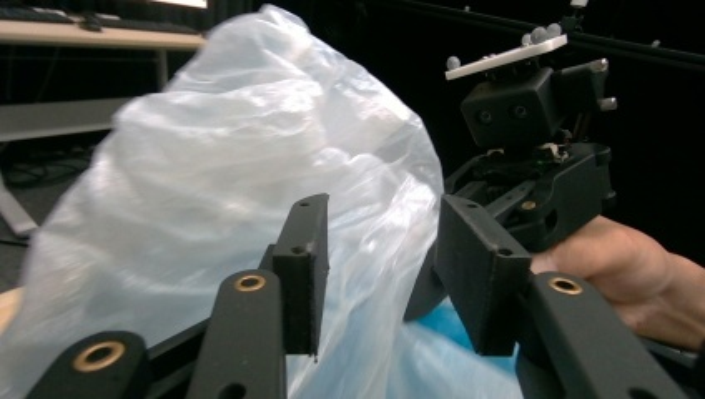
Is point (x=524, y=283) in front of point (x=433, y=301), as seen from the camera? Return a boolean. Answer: true
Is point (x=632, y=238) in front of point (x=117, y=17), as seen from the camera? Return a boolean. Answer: true
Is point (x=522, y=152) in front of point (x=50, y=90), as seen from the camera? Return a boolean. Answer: true
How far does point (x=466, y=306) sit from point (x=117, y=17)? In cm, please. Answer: 217
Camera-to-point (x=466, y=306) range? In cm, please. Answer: 8
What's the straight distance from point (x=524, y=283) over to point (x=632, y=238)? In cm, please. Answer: 16
